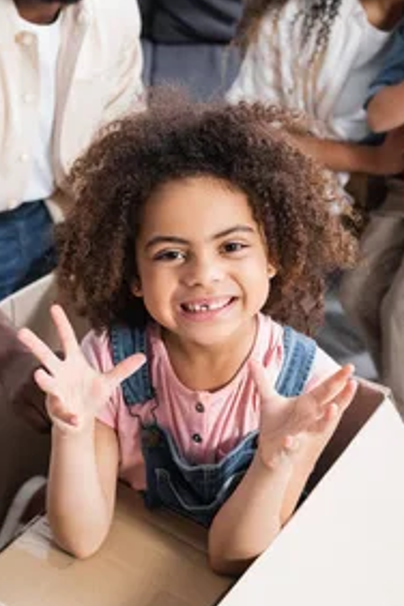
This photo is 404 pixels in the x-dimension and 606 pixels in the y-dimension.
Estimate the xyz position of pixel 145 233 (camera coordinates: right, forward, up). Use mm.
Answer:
(-59, 1215, 72)

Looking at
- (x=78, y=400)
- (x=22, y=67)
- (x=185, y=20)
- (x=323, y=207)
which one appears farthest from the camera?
(x=185, y=20)

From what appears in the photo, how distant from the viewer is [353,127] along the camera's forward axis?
75.4 inches

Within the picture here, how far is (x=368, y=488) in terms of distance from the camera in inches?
42.4

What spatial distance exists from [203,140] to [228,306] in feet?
0.58

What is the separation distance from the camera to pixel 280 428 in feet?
3.60

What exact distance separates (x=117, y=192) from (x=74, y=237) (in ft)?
0.33

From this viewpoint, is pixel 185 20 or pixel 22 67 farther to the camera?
pixel 185 20

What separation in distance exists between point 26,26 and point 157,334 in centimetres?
55

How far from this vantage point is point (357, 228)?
6.50ft

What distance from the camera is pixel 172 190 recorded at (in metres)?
1.19

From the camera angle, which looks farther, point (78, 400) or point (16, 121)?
point (16, 121)

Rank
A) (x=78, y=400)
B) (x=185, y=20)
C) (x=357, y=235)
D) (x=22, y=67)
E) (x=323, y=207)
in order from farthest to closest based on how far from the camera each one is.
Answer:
(x=185, y=20) > (x=357, y=235) > (x=22, y=67) > (x=323, y=207) > (x=78, y=400)

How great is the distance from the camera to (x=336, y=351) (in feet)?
7.48

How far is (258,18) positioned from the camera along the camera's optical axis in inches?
74.4

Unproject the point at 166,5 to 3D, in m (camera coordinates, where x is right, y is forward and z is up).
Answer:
(-0.08, 2.73, 0.70)

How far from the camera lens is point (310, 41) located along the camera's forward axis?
1.81 metres

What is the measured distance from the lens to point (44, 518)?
1310 millimetres

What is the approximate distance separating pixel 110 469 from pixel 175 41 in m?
1.69

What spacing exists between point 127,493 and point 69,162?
603 mm

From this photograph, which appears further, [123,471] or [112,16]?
[112,16]

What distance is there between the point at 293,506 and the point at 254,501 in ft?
0.38

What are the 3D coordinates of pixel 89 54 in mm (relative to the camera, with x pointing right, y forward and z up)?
(-168, 1733, 369)
